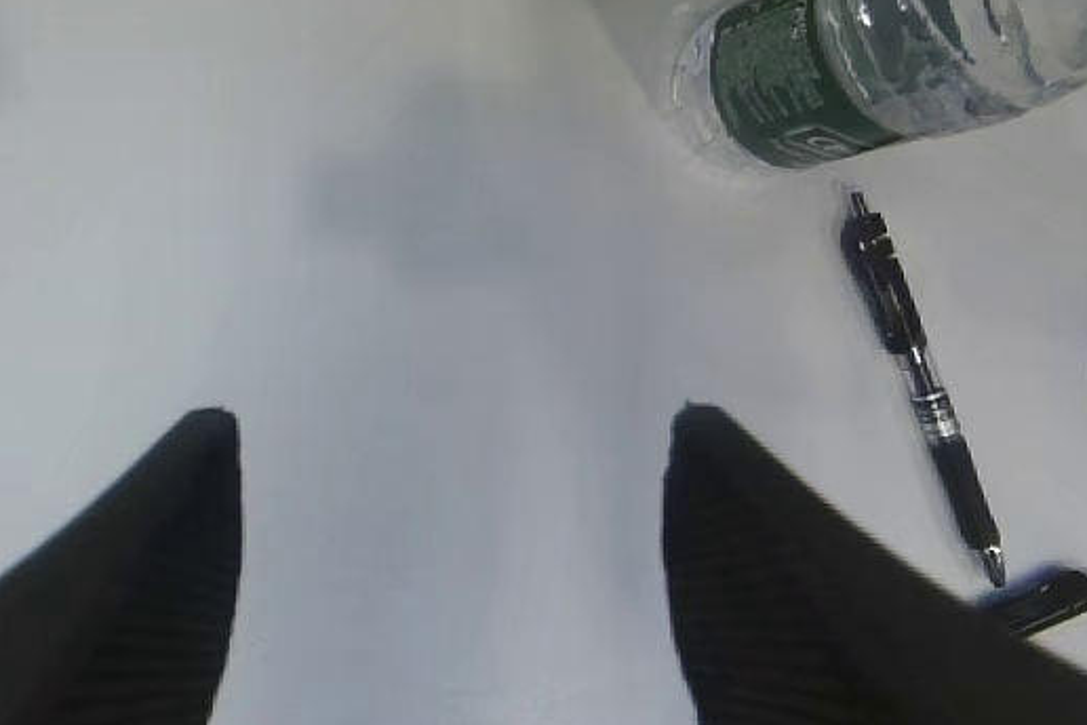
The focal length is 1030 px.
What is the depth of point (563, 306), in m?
0.334
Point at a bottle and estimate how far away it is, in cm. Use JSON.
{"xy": [957, 17], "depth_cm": 25.2}
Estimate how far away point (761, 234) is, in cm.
36.2
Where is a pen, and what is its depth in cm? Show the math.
Location: (868, 249)
Opposite edges: (851, 200), (995, 587)
Size in the image = √((995 - 851)² + (587 - 200)²) = 413 px
Real size ≈ 14.6 cm
Depth = focal length × real size / size in the image = 1030 × 14.6 / 413 = 36.4 cm
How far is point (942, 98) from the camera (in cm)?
26.3
